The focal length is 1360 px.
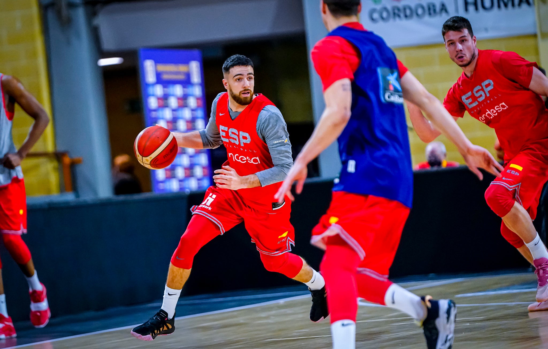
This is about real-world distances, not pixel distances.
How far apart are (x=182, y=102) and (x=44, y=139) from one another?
6.95 ft

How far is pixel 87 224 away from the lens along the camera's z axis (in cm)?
1349

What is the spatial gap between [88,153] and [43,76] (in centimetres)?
130

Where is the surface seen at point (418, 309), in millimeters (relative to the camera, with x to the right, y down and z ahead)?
(624, 583, 5879)

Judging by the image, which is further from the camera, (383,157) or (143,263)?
(143,263)

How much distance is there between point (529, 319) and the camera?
322 inches

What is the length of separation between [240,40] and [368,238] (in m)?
16.0

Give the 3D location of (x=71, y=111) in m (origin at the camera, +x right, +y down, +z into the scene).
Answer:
(-2.96, -0.92, 19.86)

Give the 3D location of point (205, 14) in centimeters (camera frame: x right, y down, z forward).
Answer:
(-107, -249, 2108)

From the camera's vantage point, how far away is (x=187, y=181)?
19453 mm

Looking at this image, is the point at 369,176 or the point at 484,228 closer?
the point at 369,176

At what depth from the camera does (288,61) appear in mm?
27344

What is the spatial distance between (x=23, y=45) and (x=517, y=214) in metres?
12.1

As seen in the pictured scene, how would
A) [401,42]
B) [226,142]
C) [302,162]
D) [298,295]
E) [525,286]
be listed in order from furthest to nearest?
1. [401,42]
2. [298,295]
3. [525,286]
4. [226,142]
5. [302,162]

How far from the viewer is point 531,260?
32.1 ft

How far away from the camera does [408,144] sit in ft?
20.1

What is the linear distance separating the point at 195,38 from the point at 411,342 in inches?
565

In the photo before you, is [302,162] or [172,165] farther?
[172,165]

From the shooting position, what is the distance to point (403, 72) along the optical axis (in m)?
6.36

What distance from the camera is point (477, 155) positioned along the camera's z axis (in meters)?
6.18

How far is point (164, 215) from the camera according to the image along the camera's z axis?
1499 cm

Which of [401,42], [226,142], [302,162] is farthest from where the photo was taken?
[401,42]

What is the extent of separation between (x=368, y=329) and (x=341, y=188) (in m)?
3.08
